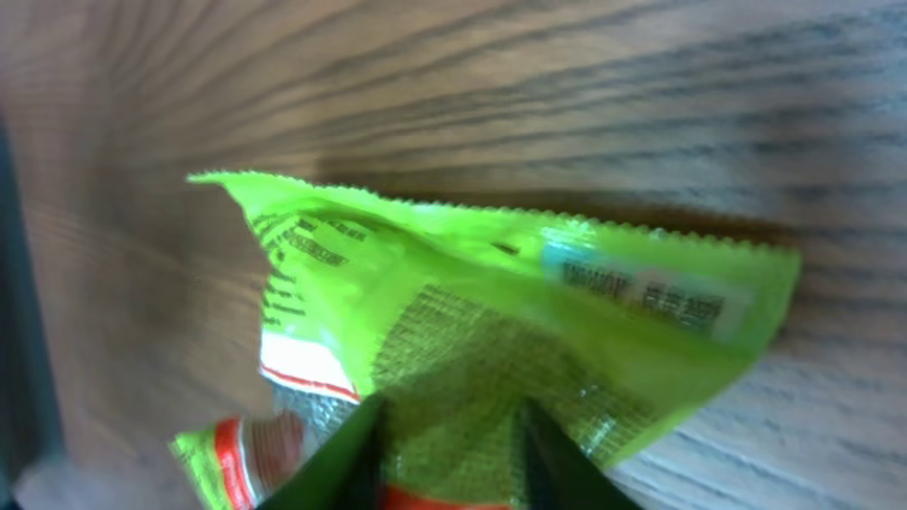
Input: Robot: what's my move to the packet near column 461, row 309 in my own frame, on all axes? (Unit: centimeters)
Output: 0.3 cm to the right, then 1.6 cm up, then 1.9 cm forward
